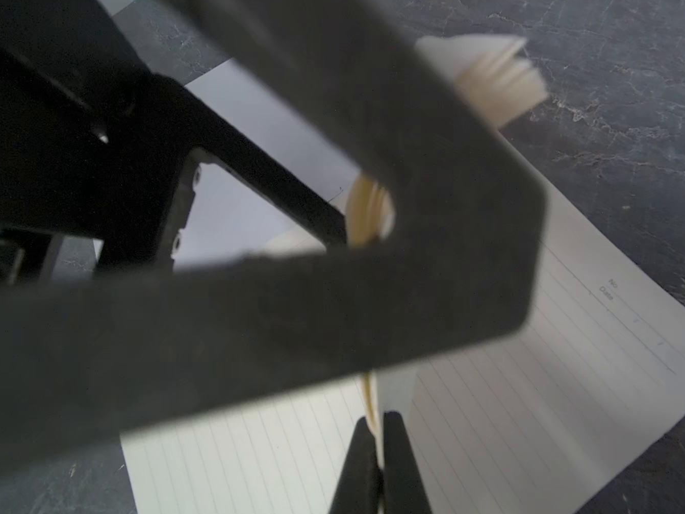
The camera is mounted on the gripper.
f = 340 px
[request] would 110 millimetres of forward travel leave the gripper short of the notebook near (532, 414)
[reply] No
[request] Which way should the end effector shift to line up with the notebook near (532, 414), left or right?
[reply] Right
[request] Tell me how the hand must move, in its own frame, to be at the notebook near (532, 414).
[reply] Right 69 millimetres, down 45 millimetres, forward 47 millimetres
